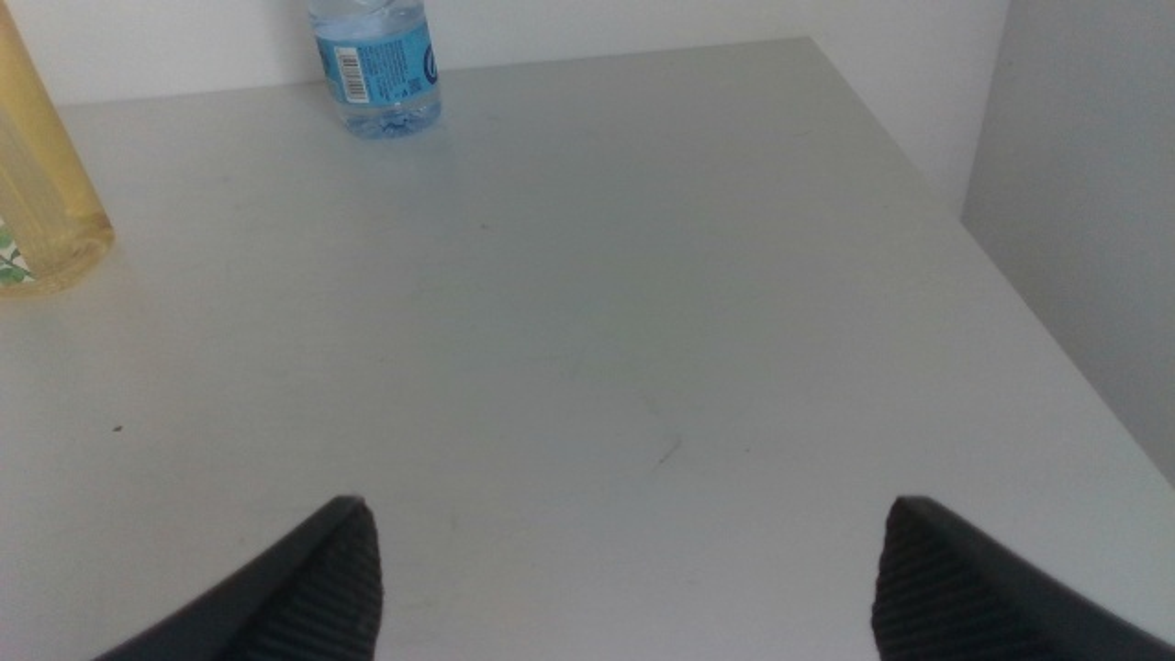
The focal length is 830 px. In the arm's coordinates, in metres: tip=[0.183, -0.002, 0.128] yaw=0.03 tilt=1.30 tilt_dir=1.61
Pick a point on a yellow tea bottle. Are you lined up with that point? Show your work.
Yellow tea bottle: pixel (55, 226)
Spot straight below the gripper: below the picture
Error right in the picture ≈ -0.276 m
Error up in the picture ≈ 0.286 m
Picture right, in the arm's axes = (cos(yaw), sin(yaw)) = (cos(0.03), sin(0.03)) = (1.000, 0.030)
Picture up, in the arm's axes = (-sin(yaw), cos(yaw)) = (-0.030, 1.000)
Move = error right * picture right + error up * picture up = -0.276 * (1.000, 0.030) + 0.286 * (-0.030, 1.000) = (-0.285, 0.278) m
New position = tip + move = (0.183, -0.002) + (-0.285, 0.278) = (-0.102, 0.276) m
Length of the move = sqrt((-0.285)^2 + 0.278^2) = 0.398 m
Lined up (within 0.02 m)? 0.398 >= 0.02, so no
